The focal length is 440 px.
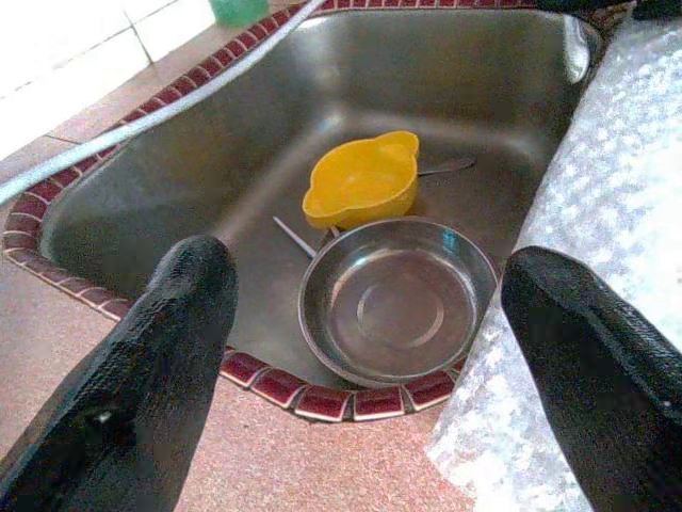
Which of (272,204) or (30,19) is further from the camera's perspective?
(272,204)

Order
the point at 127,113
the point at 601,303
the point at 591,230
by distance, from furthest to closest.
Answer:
the point at 127,113
the point at 591,230
the point at 601,303

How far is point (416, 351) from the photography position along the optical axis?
333 millimetres

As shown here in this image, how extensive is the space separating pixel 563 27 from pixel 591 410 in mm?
408

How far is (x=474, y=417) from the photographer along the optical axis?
11.0 cm

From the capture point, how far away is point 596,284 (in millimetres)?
82

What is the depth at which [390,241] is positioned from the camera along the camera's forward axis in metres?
0.387

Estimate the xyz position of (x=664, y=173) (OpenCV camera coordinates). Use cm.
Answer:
(11.8, -3.0, 15.8)

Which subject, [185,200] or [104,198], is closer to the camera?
[104,198]

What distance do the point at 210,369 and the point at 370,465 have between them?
78 mm

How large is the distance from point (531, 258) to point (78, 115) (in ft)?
1.353

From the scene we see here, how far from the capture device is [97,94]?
39.2 centimetres

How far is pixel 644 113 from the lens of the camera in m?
0.186

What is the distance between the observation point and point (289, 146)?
496 mm

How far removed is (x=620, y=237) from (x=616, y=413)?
3.76 inches

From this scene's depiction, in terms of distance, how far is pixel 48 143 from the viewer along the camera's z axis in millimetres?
349

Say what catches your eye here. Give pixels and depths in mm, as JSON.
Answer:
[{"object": "thin metal utensil handle", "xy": [303, 244], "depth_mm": 414}, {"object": "round shallow stainless-steel pan", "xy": [398, 301], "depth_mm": 363}]

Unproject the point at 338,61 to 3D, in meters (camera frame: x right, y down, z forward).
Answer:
(-0.007, -0.220, 0.490)
